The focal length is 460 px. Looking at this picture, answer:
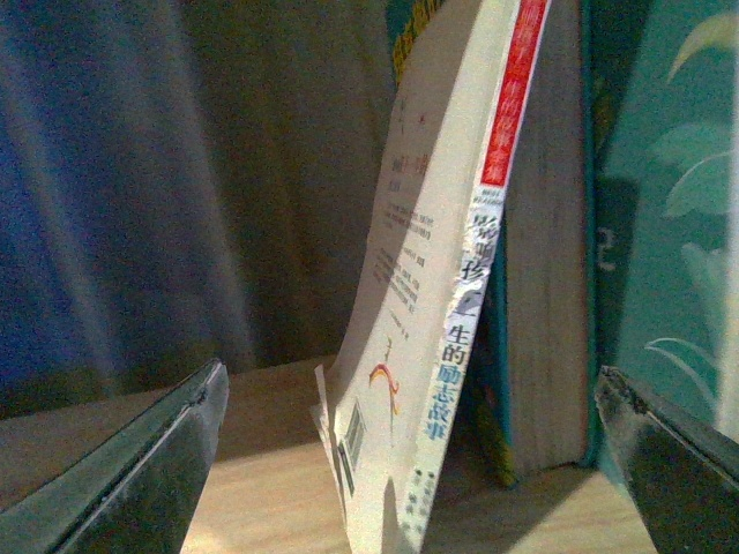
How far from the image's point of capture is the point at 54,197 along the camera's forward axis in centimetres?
42.9

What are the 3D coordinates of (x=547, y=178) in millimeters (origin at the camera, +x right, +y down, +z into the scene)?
(74, -44, 191)

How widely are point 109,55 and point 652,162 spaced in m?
0.447

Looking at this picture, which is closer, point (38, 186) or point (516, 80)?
point (516, 80)

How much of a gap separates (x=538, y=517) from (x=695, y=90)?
0.184 metres

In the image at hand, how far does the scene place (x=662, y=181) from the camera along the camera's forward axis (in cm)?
15.7

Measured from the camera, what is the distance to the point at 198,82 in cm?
42.9

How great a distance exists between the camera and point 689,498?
7.6 cm

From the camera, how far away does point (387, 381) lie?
0.618 ft

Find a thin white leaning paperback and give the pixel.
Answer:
(417, 346)

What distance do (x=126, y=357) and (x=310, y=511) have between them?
12.80 inches

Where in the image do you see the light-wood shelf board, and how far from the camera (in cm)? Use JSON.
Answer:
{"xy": [266, 461], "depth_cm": 29.4}

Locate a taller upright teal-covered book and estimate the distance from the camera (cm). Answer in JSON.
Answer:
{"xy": [553, 289], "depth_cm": 20.5}

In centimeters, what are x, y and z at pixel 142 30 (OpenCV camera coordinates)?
(-20.3, -22.7, 40.8)

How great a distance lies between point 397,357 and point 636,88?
0.425ft

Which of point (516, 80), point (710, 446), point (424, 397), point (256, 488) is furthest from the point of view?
point (256, 488)

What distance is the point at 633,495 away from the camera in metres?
0.089

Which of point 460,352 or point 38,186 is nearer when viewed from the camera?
point 460,352

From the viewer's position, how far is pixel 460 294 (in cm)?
13.3

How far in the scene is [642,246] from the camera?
0.565ft
